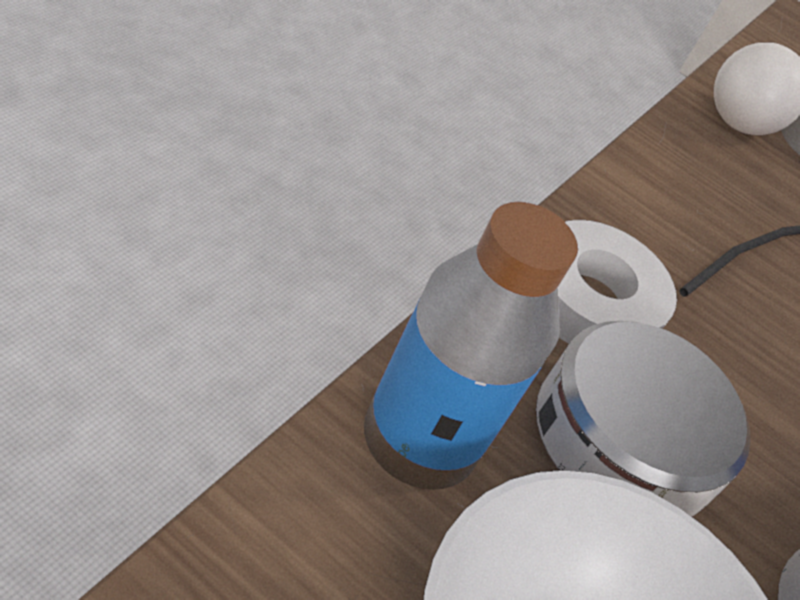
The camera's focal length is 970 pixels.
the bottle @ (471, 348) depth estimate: 12.5 in.
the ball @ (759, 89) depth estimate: 23.0 in.
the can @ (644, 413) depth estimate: 15.3 in.
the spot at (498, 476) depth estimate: 15.4 in.
